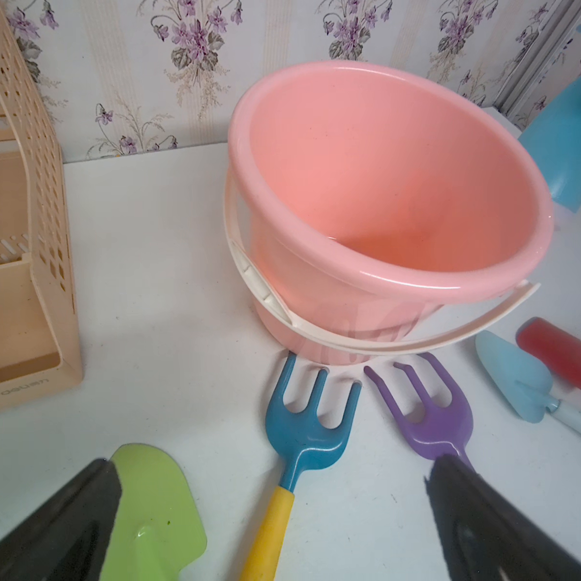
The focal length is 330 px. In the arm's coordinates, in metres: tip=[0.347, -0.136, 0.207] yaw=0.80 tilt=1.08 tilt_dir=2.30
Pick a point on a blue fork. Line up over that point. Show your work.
Blue fork: at (309, 444)
Spot straight below the gripper: (242, 508)
Error right in the image ≈ 0.050 m
Error up in the image ≈ 0.040 m
Image right, in the arm's axes = (cos(yaw), sin(yaw)) = (cos(0.80), sin(0.80)) = (0.697, 0.717)
Image up, in the arm's axes = (-sin(yaw), cos(yaw)) = (-0.717, 0.697)
Move = error right × image right + error up × image up = 0.050 × (0.697, 0.717) + 0.040 × (-0.717, 0.697) = (0.006, 0.064) m
Goal = tip + move = (0.347, -0.136) + (0.006, 0.064) = (0.353, -0.072) m
Distance to move = √(0.006² + 0.064²) = 0.064 m
Lined up before moving (within 0.02 m)? 0.064 ≥ 0.02, so no
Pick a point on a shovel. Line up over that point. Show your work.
Shovel: at (522, 378)
Spot straight below the gripper: (242, 508)
Error right in the image ≈ 0.283 m
Error up in the image ≈ 0.108 m
Image right, in the arm's axes = (cos(yaw), sin(yaw)) = (cos(0.80), sin(0.80)) = (0.697, 0.717)
Image up, in the arm's axes = (-sin(yaw), cos(yaw)) = (-0.717, 0.697)
Move = error right × image right + error up × image up = 0.283 × (0.697, 0.717) + 0.108 × (-0.717, 0.697) = (0.120, 0.278) m
Goal = tip + move = (0.347, -0.136) + (0.120, 0.278) = (0.467, 0.142) m
Distance to move = √(0.120² + 0.278²) = 0.303 m
Lined up before moving (within 0.02 m)? 0.303 ≥ 0.02, so no
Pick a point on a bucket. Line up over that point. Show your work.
Bucket: at (393, 192)
Spot straight below the gripper: (242, 508)
Error right in the image ≈ 0.132 m
Error up in the image ≈ 0.248 m
Image right, in the arm's axes = (cos(yaw), sin(yaw)) = (cos(0.80), sin(0.80)) = (0.697, 0.717)
Image up, in the arm's axes = (-sin(yaw), cos(yaw)) = (-0.717, 0.697)
Move = error right × image right + error up × image up = 0.132 × (0.697, 0.717) + 0.248 × (-0.717, 0.697) = (-0.086, 0.267) m
Goal = tip + move = (0.347, -0.136) + (-0.086, 0.267) = (0.261, 0.131) m
Distance to move = √((-0.086)² + 0.267²) = 0.281 m
Lined up before moving (within 0.02 m)? 0.281 ≥ 0.02, so no
